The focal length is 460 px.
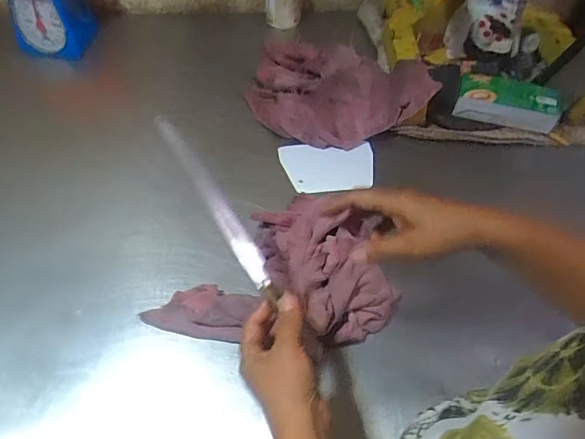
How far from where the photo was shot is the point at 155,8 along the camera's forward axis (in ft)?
3.169

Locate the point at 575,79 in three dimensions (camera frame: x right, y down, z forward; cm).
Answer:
(42.7, -21.0, 69.3)

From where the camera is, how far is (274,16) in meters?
0.903

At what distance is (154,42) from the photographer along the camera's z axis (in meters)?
1.037

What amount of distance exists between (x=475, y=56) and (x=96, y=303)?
0.716 meters

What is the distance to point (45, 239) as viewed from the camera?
2.085 ft

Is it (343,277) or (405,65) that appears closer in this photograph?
(343,277)

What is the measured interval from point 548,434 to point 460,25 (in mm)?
729

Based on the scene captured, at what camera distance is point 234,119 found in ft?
2.547

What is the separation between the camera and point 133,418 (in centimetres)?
51.8

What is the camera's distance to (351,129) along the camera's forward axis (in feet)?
2.431

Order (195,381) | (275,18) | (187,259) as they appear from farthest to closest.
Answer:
(275,18) → (187,259) → (195,381)

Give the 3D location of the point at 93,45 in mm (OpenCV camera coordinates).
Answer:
(-422, -369, 962)

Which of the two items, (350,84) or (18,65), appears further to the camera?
(18,65)

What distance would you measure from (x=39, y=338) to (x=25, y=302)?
56mm

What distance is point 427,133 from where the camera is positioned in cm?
74.4

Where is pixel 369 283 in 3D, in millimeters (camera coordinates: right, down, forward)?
(92, 76, 547)

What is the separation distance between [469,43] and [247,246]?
0.587 m

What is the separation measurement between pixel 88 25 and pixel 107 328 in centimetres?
68.4

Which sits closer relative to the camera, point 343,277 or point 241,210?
point 343,277

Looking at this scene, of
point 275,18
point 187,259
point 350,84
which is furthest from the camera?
point 275,18

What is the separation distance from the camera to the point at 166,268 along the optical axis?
61.2 cm

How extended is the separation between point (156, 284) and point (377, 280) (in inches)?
11.29
